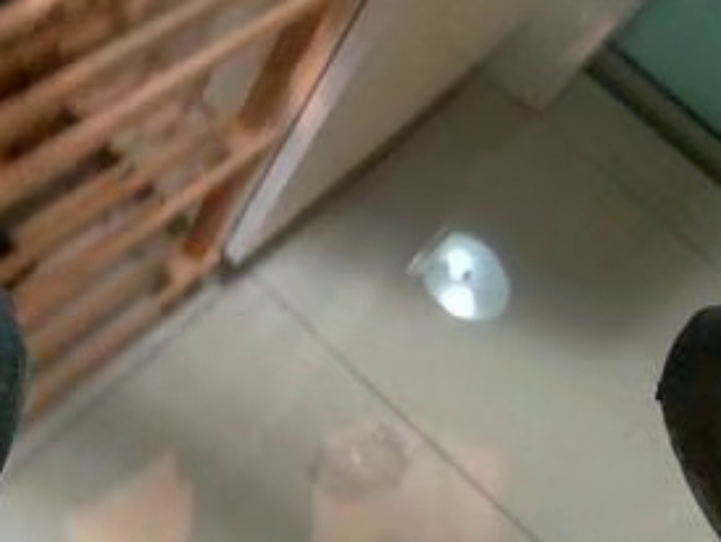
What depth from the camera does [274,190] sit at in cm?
91.0

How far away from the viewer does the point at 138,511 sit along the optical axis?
2.906 feet

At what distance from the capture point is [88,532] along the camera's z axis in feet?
2.830

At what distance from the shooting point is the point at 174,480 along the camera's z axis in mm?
909

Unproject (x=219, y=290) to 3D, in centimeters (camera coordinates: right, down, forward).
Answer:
(-13.4, 1.8, 100.7)

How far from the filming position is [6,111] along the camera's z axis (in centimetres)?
48.3

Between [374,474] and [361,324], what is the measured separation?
0.489ft

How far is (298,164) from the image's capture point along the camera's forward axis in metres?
0.892

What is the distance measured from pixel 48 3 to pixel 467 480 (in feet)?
2.123

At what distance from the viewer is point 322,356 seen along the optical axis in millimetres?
1019

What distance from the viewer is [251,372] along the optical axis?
982 mm

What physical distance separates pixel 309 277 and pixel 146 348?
185 mm

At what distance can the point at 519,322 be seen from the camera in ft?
3.705

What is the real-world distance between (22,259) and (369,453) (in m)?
0.418

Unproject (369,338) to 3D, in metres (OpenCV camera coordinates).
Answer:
(0.006, 0.064, 1.049)

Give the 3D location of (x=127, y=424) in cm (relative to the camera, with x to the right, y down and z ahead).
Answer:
(-20.2, 13.2, 91.4)
